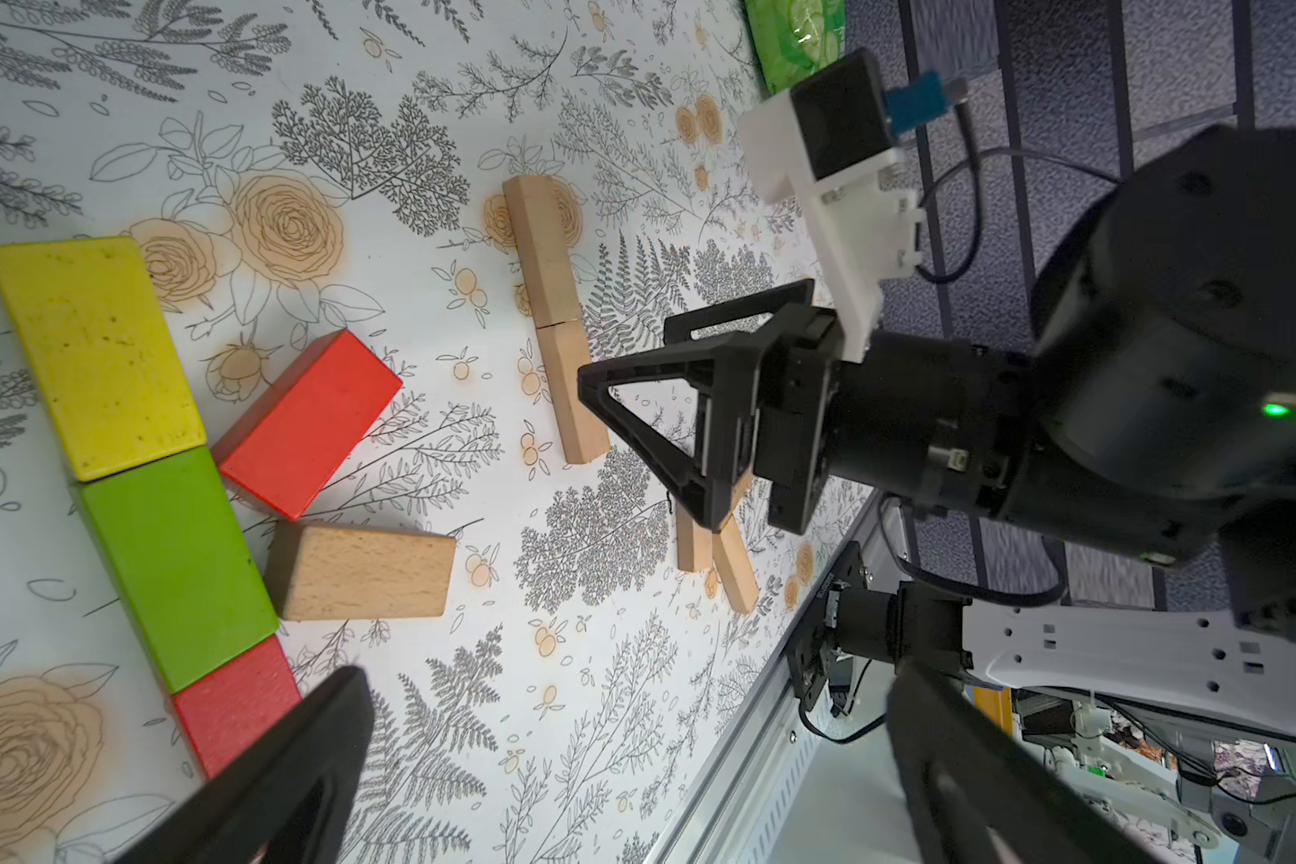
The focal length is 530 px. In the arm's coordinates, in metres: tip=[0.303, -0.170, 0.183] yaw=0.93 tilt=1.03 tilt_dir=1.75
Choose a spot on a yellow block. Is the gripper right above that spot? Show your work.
Yellow block: at (79, 296)
Going straight down, the gripper lands at: (327, 601)
Gap right in the image ≈ -0.072 m
Gap up in the image ≈ 0.081 m
Image right, in the arm's axes = (cos(yaw), sin(yaw)) = (cos(0.93), sin(0.93)) = (0.598, 0.802)
Image up, in the arm's axes = (-sin(yaw), cos(yaw)) = (-0.802, 0.598)
Move = gap right × image right + gap up × image up = -0.072 × (0.598, 0.802) + 0.081 × (-0.802, 0.598) = (-0.108, -0.009) m
New position = tip + move = (0.303, -0.170) + (-0.108, -0.009) = (0.195, -0.179) m
Length of the move = √((-0.108)² + (-0.009)²) = 0.108 m
Lined up (within 0.02 m)? 0.108 ≥ 0.02, so no
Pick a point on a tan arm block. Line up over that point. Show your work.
Tan arm block: at (527, 190)
Going straight down, the gripper lands at: (327, 601)
Gap right in the image ≈ 0.082 m
Gap up in the image ≈ 0.182 m
Image right, in the arm's axes = (cos(yaw), sin(yaw)) = (cos(0.93), sin(0.93)) = (0.598, 0.802)
Image up, in the arm's axes = (-sin(yaw), cos(yaw)) = (-0.802, 0.598)
Move = gap right × image right + gap up × image up = 0.082 × (0.598, 0.802) + 0.182 × (-0.802, 0.598) = (-0.097, 0.175) m
New position = tip + move = (0.303, -0.170) + (-0.097, 0.175) = (0.206, 0.005) m
Length of the move = √((-0.097)² + 0.175²) = 0.200 m
Lined up already (within 0.02 m)? 0.200 ≥ 0.02, so no
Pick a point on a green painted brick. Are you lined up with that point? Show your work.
Green painted brick: at (158, 513)
Going straight down, the gripper lands at: (327, 601)
Gap right in the image ≈ -0.048 m
Gap up in the image ≈ 0.028 m
Image right, in the arm's axes = (cos(yaw), sin(yaw)) = (cos(0.93), sin(0.93)) = (0.598, 0.802)
Image up, in the arm's axes = (-sin(yaw), cos(yaw)) = (-0.802, 0.598)
Move = gap right × image right + gap up × image up = -0.048 × (0.598, 0.802) + 0.028 × (-0.802, 0.598) = (-0.051, -0.022) m
New position = tip + move = (0.303, -0.170) + (-0.051, -0.022) = (0.252, -0.192) m
Length of the move = √((-0.051)² + (-0.022)²) = 0.056 m
Lined up (within 0.02 m)? 0.056 ≥ 0.02, so no
